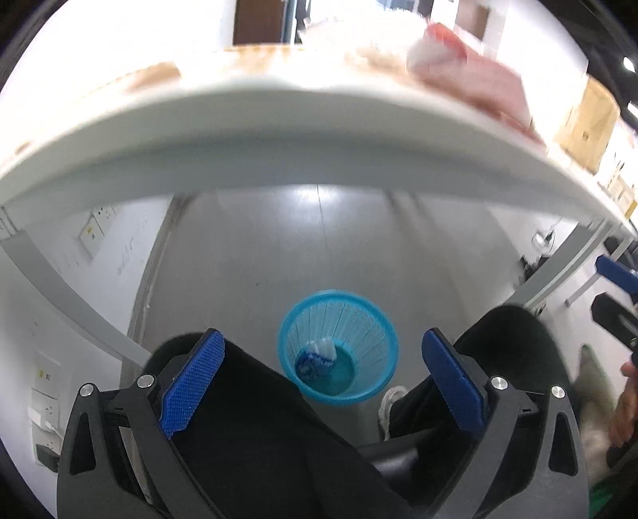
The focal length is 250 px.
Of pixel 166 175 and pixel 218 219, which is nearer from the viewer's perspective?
pixel 166 175

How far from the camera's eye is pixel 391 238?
1.103 metres

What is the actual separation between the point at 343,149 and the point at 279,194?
3.856ft

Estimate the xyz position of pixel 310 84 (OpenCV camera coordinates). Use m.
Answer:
(-0.004, -0.070, 0.076)

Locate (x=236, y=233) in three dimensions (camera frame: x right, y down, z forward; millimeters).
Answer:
(-366, -139, 1014)

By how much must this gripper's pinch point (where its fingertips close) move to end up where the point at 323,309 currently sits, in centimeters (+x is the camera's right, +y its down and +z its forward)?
(0.7, 7.6, 48.7)

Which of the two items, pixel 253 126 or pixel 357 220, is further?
pixel 357 220

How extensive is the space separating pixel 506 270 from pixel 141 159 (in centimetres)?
150.7

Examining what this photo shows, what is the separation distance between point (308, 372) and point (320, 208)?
777 millimetres

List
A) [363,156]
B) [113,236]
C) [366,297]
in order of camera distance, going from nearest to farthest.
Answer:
[363,156] → [113,236] → [366,297]

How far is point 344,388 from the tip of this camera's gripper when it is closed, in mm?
637

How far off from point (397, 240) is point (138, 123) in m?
1.124

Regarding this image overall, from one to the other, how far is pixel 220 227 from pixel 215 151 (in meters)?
1.022

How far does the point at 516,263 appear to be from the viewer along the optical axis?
3.742ft

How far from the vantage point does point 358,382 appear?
636mm

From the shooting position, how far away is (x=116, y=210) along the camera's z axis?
1.801 feet

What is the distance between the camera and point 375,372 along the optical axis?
0.560m

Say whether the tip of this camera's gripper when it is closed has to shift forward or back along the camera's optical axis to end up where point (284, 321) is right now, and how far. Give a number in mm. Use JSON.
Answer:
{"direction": "forward", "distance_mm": 406}

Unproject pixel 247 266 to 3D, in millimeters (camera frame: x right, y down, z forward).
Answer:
(-285, 3, 917)

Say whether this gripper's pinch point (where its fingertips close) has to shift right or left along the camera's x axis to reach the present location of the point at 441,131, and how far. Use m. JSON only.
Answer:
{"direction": "right", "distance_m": 0.058}

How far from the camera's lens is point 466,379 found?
7.0cm

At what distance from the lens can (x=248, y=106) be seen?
78 mm

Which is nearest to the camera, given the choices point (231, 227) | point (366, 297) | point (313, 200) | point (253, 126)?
point (253, 126)

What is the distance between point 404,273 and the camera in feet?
3.237

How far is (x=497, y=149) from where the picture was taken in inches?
4.05

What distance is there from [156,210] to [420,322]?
114.7 centimetres

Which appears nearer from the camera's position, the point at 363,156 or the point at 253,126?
the point at 253,126
